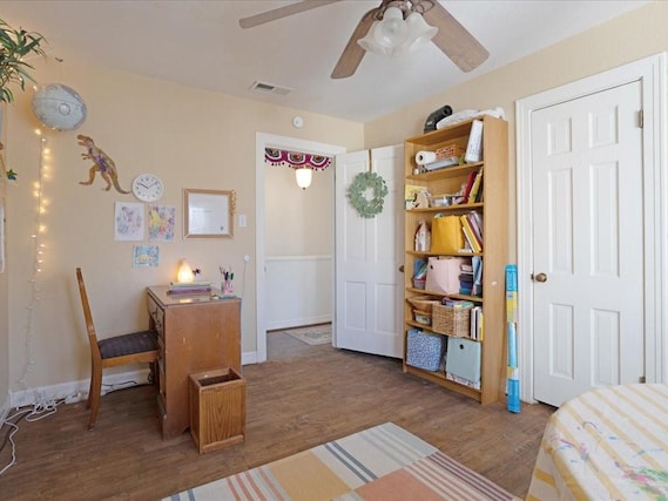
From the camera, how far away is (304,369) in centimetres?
332

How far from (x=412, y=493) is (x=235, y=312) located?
4.46 feet

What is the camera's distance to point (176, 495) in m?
1.62

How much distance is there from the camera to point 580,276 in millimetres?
2405

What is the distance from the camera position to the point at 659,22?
2.06 meters

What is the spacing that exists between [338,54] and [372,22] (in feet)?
3.43

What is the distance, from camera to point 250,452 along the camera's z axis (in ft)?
6.49

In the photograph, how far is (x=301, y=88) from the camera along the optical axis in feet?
10.4

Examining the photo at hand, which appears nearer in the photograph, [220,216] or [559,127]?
[559,127]

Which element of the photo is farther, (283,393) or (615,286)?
(283,393)

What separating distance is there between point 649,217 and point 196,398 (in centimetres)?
275

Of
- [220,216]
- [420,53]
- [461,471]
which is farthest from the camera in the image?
[220,216]

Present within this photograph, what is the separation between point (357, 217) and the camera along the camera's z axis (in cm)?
376

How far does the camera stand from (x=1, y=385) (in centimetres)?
229

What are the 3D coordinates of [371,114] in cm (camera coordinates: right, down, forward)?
(40, -144, 385)

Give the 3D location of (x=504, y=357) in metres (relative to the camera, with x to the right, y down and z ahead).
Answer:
(1.29, 0.81, 2.77)

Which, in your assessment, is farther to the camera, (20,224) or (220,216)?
(220,216)

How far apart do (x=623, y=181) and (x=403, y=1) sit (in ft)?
5.59

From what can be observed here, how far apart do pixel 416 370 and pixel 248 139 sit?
8.55ft

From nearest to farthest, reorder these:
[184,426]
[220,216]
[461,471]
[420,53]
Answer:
[461,471] → [184,426] → [420,53] → [220,216]

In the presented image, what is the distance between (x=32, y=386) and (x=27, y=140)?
1.75 meters

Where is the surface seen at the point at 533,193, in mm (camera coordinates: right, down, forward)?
(1433, -413, 2634)

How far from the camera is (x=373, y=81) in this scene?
3.05 m
